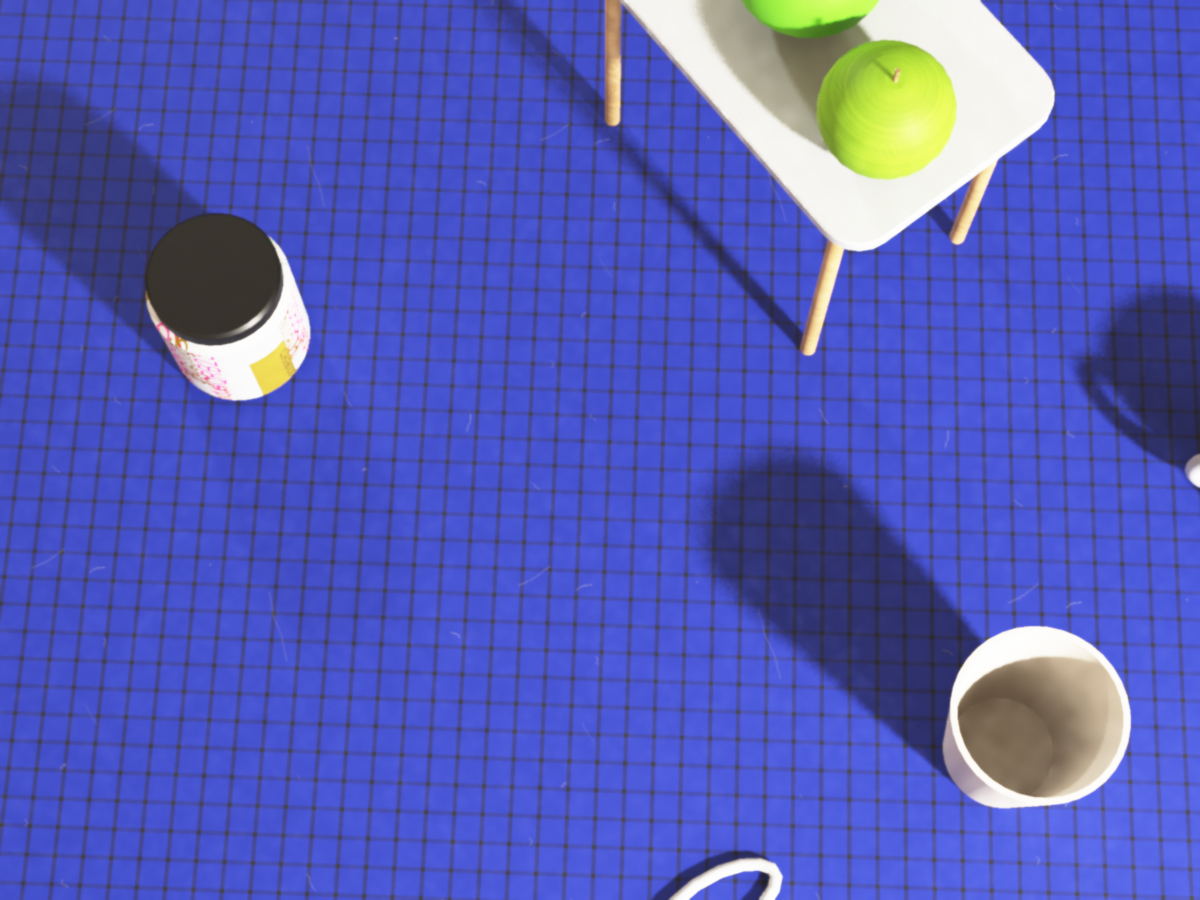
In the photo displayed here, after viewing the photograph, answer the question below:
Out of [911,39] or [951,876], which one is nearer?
[911,39]

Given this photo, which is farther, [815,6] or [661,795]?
[661,795]

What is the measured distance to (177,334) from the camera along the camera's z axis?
1.165 m

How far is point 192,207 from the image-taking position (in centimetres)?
129.0

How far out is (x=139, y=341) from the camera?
1264 mm

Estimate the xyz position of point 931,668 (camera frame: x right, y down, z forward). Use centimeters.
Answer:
(18.9, 12.5, 120.5)

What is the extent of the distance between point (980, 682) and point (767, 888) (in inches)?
6.41

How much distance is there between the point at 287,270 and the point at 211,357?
6.5cm

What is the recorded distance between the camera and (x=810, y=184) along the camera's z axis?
107.2 centimetres

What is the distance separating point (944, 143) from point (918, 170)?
19 millimetres

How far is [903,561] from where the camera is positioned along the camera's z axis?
1223mm

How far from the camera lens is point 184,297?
1163mm

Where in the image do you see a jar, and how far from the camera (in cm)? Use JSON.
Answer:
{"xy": [227, 306], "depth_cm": 116.1}

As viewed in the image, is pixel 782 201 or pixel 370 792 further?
pixel 782 201

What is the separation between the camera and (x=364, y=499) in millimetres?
1235

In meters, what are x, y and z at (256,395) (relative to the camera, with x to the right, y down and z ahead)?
(-0.202, -0.032, 1.244)

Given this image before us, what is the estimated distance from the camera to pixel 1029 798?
106.8 cm

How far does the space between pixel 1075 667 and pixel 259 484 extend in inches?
18.74
